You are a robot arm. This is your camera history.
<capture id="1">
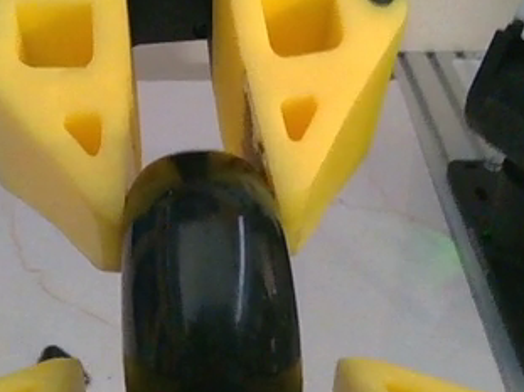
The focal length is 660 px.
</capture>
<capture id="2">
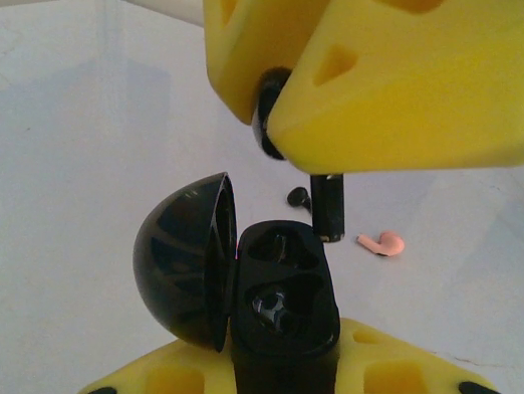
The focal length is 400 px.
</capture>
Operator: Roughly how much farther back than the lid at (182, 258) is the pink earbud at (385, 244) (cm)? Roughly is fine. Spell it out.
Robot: Twenty-one centimetres.
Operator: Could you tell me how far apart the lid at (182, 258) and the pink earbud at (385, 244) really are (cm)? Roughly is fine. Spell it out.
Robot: Twenty-three centimetres.
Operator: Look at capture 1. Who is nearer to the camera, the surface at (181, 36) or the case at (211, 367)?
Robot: The case at (211, 367).
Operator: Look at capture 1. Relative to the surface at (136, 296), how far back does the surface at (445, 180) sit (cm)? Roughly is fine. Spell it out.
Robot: Forty-four centimetres.
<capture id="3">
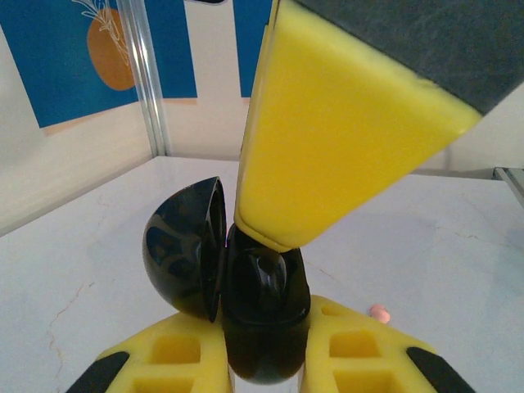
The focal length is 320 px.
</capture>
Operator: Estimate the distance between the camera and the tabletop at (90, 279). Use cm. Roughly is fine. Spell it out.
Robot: Thirty-seven centimetres.
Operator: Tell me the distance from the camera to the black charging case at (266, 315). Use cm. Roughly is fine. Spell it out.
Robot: Seven centimetres.
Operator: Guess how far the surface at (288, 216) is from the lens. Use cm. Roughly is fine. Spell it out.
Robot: Six centimetres.
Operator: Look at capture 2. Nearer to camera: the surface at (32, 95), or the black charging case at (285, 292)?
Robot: The black charging case at (285, 292).
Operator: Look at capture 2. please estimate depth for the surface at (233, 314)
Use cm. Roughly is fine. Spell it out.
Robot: Seven centimetres.
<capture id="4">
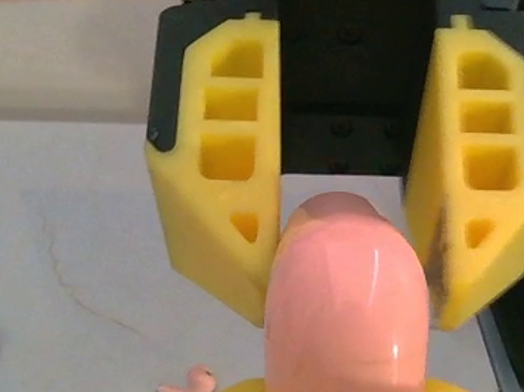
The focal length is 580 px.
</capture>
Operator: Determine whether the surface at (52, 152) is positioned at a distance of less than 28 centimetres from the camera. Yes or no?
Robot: No.
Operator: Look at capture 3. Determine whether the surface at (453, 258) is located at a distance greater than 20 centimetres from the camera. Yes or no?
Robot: Yes.
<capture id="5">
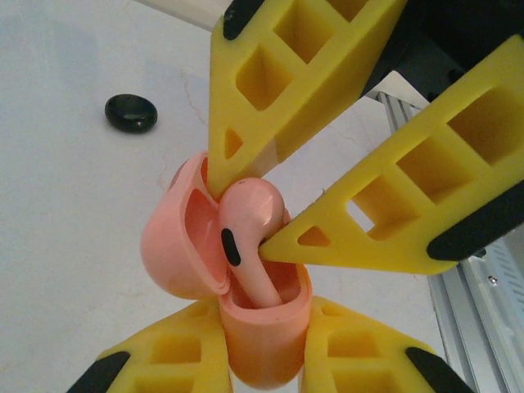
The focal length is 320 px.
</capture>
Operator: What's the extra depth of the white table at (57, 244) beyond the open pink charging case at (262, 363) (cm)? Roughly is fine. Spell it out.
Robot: Fourteen centimetres.
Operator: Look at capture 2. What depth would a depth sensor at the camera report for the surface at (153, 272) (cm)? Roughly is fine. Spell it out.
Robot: Seven centimetres.
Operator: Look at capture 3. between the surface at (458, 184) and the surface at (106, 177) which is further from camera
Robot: The surface at (106, 177).
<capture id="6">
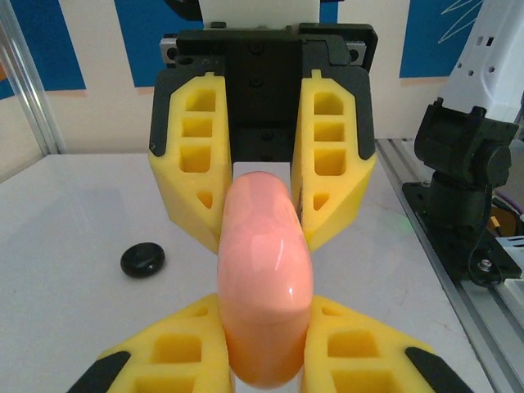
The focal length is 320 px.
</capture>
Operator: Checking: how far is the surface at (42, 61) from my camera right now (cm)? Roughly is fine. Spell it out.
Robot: Sixty-seven centimetres.
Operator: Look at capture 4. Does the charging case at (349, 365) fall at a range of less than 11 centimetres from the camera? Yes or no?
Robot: Yes.
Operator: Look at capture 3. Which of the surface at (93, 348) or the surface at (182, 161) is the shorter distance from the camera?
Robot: The surface at (93, 348).
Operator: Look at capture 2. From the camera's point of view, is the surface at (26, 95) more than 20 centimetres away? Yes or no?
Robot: Yes.
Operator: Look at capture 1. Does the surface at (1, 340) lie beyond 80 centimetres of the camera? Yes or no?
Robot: No.
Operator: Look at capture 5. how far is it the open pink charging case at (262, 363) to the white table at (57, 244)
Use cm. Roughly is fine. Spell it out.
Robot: Twenty centimetres.
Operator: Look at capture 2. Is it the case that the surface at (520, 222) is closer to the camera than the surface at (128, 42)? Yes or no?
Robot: Yes.
